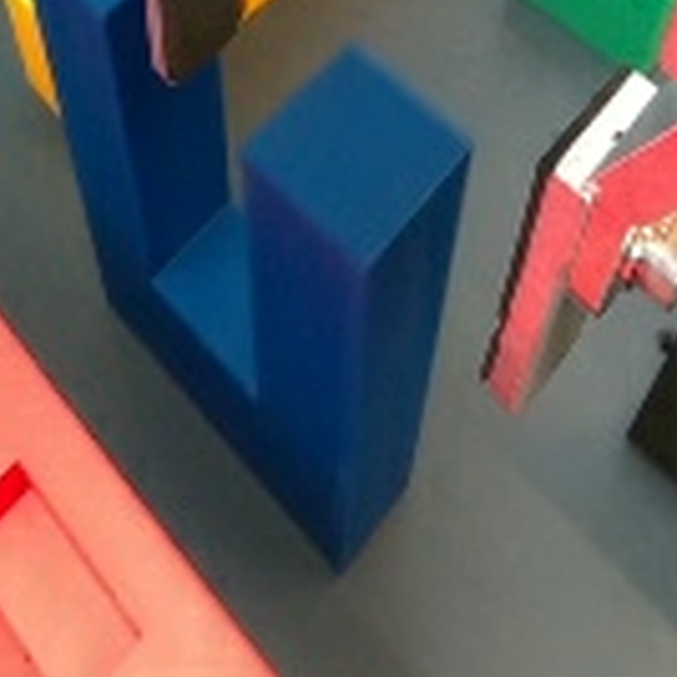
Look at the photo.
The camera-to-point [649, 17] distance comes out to twenty-eight centimetres.
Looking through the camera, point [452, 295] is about twenty-five centimetres away.
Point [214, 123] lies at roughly twenty centimetres from the camera.
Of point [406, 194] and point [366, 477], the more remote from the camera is point [366, 477].
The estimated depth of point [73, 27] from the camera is seventeen centimetres.
